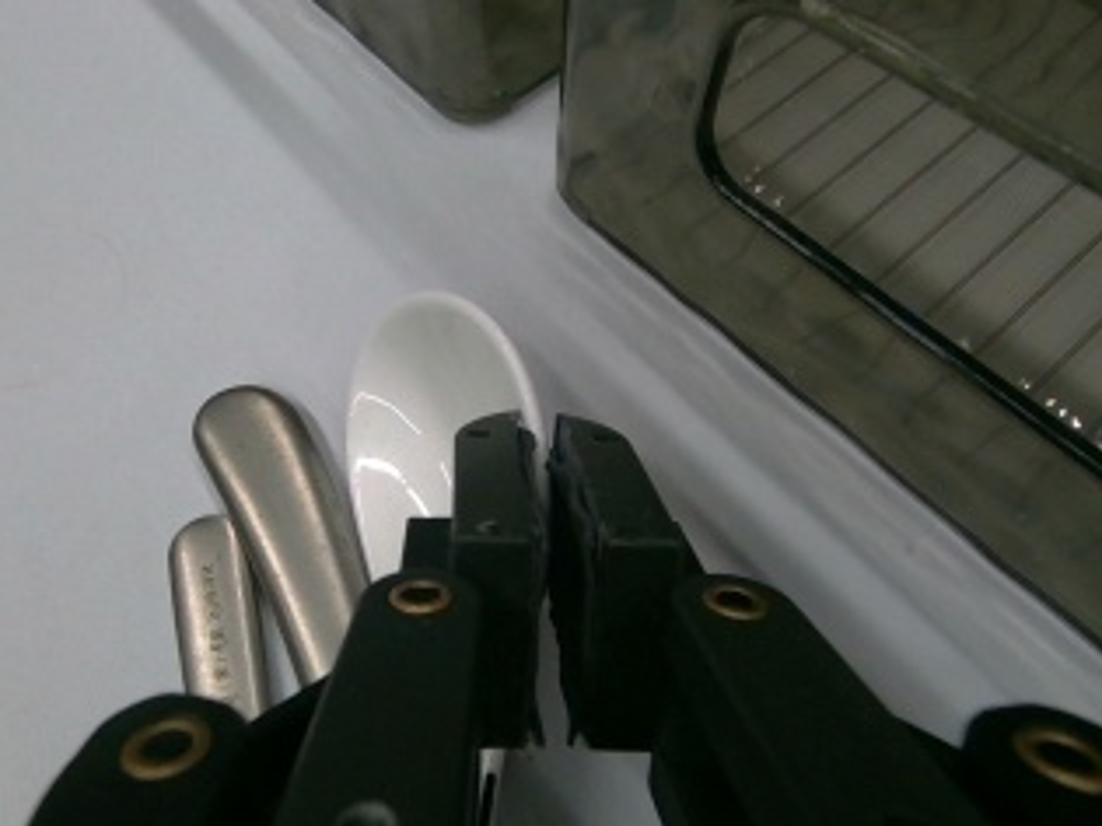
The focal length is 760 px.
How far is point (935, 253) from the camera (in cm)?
13.9
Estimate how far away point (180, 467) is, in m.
0.133
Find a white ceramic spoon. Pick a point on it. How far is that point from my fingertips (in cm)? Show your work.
Where the fingertips would meet: at (518, 465), depth: about 11.2 cm
White ceramic spoon: at (418, 411), depth: about 11.8 cm
Forward = object depth - fingertip depth = 11.8 - 11.2 = 0.6 cm
Right of the fingertips: about -1.5 cm
Down from the fingertips: about -0.8 cm
Total distance = sqrt(forward^2 + right^2 + down^2) = sqrt(0.6^2 + (-1.5)^2 + (-0.8)^2) = 1.8 cm
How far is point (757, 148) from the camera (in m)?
0.153
